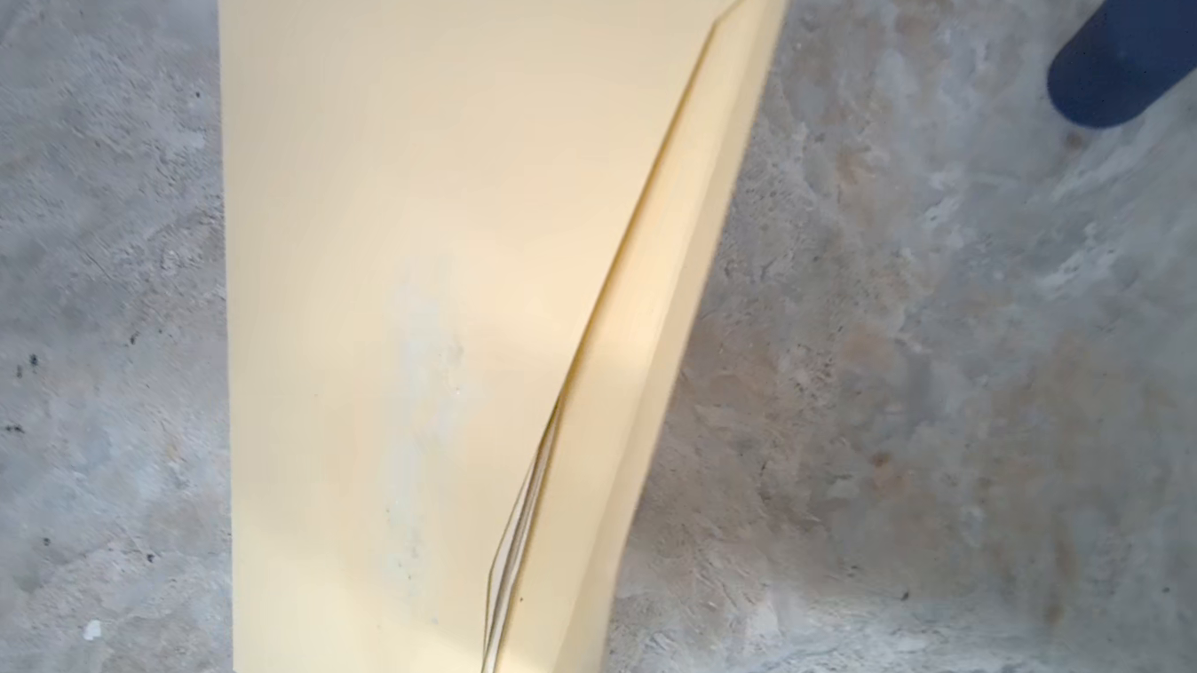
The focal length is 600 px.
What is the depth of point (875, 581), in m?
0.17
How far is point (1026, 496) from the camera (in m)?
0.16
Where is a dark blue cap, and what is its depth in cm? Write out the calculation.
Pixel: (1138, 46)
Edge pixels: (1103, 1), (1172, 86)
Apparent size = sqrt((1172 - 1103)^2 + (86 - 1)^2) = 109 px
Physical size ≈ 2.5 cm
Distance = focal length * physical size / apparent size = 600 * 2.5 / 109 = 13.8 cm
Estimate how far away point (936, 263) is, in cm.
16.7
